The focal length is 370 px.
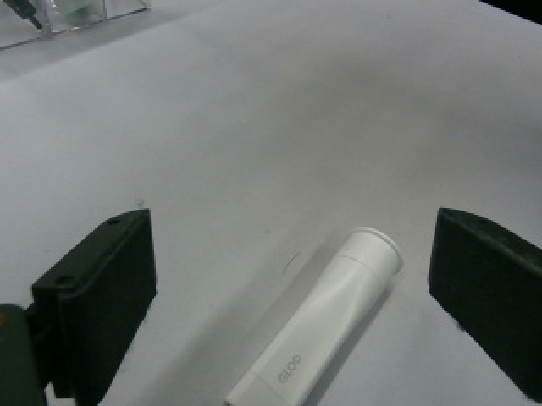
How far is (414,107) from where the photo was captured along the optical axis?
27.2 centimetres

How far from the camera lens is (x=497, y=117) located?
28.6 centimetres

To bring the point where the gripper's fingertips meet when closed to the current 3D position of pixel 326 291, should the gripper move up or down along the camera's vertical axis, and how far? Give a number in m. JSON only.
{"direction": "down", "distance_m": 0.026}

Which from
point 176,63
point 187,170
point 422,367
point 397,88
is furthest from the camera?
point 397,88

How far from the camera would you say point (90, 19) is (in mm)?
255

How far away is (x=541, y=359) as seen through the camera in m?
0.069

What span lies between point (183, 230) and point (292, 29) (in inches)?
8.85

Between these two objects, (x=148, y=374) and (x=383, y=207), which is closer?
(x=148, y=374)

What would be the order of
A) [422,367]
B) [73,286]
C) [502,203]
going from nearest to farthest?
1. [73,286]
2. [422,367]
3. [502,203]

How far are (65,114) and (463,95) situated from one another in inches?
11.34

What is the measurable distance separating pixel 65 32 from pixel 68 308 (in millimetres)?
255

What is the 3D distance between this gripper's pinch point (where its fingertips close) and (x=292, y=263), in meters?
0.058

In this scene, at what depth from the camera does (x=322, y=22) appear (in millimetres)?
333

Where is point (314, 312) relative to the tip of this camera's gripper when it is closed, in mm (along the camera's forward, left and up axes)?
(19, -8, -32)

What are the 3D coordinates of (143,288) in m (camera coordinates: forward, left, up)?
(0.088, 0.031, -0.021)

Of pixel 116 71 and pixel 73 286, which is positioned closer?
pixel 73 286

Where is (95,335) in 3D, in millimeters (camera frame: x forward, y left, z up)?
(67, 33, -25)

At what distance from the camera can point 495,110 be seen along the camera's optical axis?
0.956 feet

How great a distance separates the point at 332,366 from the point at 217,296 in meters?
0.053

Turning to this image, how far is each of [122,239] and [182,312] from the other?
0.075 metres

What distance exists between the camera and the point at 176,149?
0.655 feet

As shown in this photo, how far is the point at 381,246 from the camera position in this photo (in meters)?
0.152

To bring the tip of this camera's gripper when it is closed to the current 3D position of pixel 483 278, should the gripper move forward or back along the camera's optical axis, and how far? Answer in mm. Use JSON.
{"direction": "back", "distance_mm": 32}

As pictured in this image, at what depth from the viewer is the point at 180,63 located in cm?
25.2

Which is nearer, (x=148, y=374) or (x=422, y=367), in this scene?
(x=148, y=374)

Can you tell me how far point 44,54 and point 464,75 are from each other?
0.325m

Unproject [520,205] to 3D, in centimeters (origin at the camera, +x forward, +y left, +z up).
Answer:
(22.5, -15.2, -0.2)
